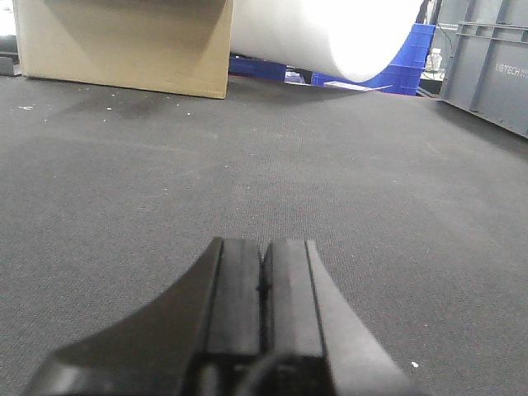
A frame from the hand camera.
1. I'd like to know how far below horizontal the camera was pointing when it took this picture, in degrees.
25°
